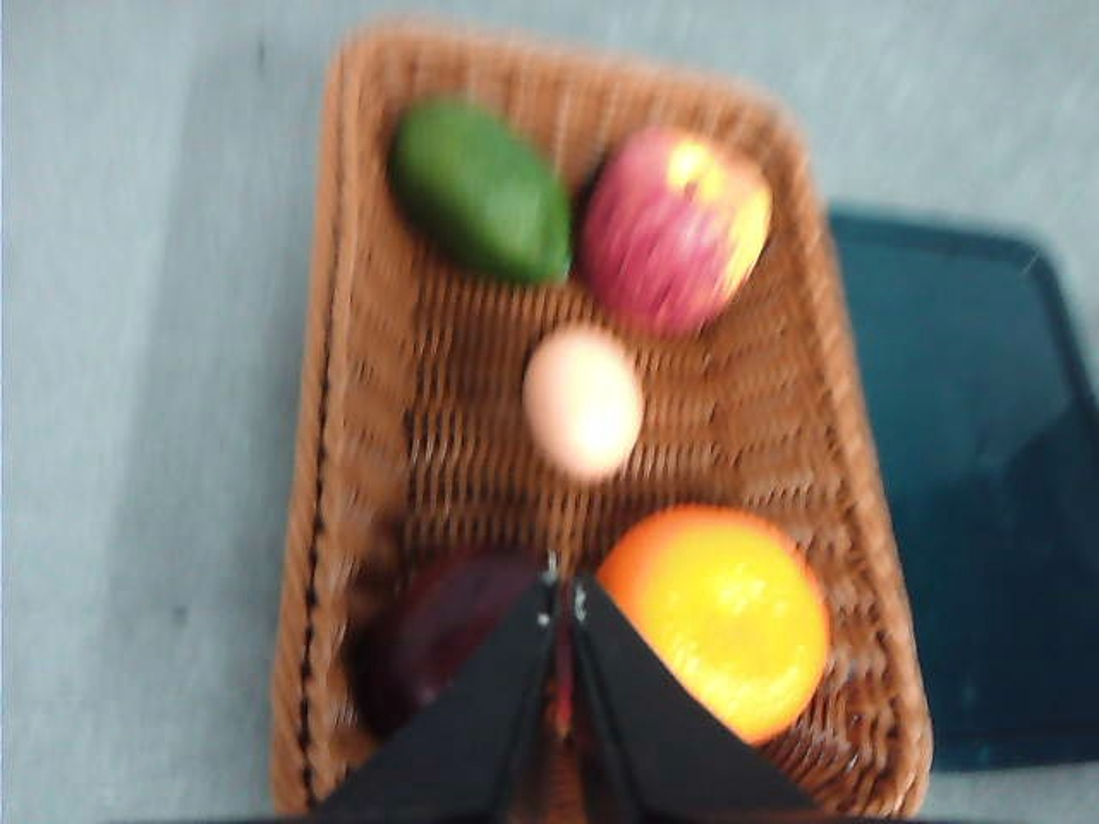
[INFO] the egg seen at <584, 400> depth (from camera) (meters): 0.281
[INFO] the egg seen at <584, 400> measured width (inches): 1.7
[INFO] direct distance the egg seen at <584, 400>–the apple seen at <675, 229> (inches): 2.8
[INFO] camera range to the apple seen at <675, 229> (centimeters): 28.2
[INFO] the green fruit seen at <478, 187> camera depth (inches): 11.3
